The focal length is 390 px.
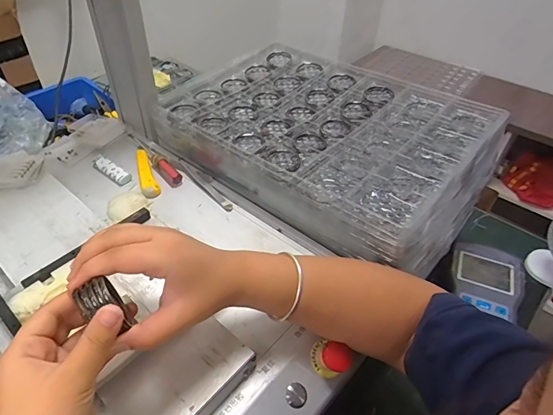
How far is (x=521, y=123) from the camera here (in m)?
1.222

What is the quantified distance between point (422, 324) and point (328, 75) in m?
0.463

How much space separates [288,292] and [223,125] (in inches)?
12.66

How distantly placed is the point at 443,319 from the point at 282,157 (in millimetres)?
274

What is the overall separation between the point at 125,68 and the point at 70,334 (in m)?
0.442

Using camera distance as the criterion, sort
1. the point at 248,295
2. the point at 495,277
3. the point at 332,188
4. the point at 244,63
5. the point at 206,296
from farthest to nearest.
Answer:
the point at 244,63 > the point at 495,277 > the point at 332,188 > the point at 248,295 > the point at 206,296

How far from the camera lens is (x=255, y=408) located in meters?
0.356

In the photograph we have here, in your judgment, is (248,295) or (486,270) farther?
(486,270)

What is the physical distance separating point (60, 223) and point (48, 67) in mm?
724

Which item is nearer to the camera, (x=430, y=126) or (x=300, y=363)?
(x=300, y=363)

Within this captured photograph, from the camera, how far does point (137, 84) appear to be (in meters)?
0.599

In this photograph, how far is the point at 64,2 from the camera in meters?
0.914

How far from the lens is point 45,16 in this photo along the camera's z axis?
0.934 metres

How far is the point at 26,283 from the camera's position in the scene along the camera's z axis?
38.0cm

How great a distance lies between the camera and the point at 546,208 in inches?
53.45

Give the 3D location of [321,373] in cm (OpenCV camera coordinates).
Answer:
(4.4, 16.4, 39.2)

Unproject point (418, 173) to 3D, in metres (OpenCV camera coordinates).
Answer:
(0.173, -0.042, 0.491)

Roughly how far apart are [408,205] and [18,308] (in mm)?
410

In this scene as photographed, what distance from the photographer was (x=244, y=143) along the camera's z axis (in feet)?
1.822

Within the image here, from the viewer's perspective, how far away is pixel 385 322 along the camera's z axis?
1.181 ft

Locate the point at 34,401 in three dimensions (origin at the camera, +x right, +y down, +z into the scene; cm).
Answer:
(-14.6, 11.7, 23.0)

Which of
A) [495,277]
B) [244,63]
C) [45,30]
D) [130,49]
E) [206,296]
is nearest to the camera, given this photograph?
[206,296]

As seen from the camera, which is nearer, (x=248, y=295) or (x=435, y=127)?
(x=248, y=295)
